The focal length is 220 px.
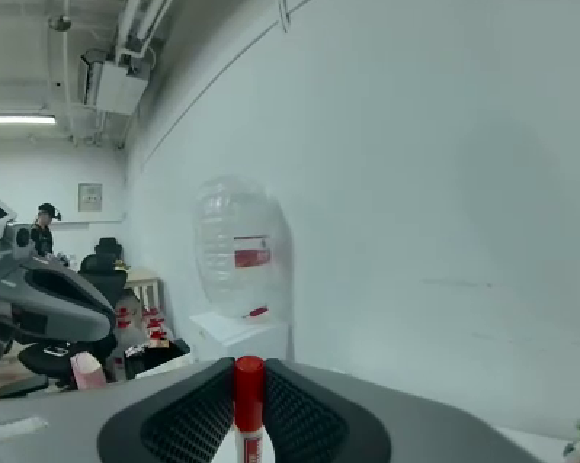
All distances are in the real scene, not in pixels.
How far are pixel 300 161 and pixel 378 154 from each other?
27.5cm

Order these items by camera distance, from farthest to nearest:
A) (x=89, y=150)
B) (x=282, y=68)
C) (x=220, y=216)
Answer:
1. (x=89, y=150)
2. (x=282, y=68)
3. (x=220, y=216)

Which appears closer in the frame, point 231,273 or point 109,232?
point 231,273

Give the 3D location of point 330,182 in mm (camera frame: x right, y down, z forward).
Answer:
(127, -153, 686)

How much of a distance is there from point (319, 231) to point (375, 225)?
188 mm

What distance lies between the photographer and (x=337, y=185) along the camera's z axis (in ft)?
2.192

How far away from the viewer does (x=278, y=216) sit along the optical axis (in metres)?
0.815

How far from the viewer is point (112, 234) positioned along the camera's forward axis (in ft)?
10.862

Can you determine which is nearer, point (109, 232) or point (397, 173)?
point (397, 173)

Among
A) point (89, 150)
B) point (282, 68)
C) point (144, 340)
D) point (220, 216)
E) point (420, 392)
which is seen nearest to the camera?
point (420, 392)

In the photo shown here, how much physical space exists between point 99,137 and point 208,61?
3.315m

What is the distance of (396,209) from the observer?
0.554 m

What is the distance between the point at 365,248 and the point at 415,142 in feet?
0.994

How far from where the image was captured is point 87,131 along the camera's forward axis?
265.9cm

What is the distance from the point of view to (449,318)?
45.2 centimetres

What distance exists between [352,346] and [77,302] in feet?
2.257

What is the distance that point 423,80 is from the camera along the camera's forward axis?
48.1 cm

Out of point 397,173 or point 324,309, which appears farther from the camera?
point 324,309

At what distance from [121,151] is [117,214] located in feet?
3.999

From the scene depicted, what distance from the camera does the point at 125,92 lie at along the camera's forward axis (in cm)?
182.5

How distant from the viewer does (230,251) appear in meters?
0.682

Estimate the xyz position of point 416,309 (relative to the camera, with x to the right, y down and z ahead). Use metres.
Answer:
(0.324, 0.189, 0.508)

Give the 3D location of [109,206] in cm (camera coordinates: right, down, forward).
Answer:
(-326.7, -53.9, 324.7)
